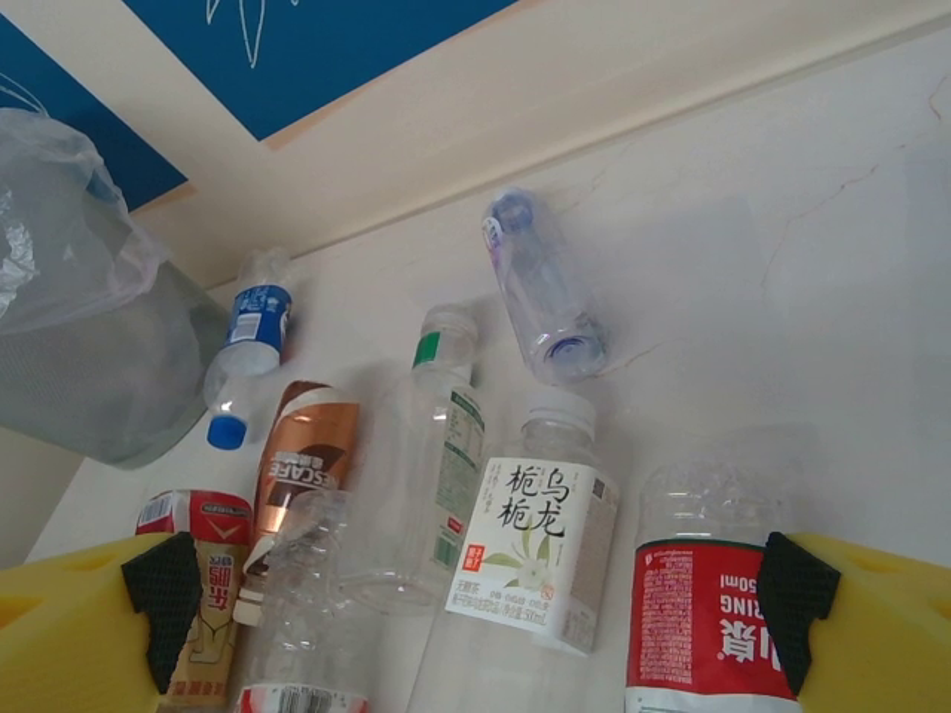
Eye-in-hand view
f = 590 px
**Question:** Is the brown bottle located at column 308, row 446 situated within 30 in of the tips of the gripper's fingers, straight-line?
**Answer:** yep

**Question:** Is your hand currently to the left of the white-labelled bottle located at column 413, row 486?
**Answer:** nope

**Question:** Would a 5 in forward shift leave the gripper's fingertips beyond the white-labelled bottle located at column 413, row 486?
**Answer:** nope

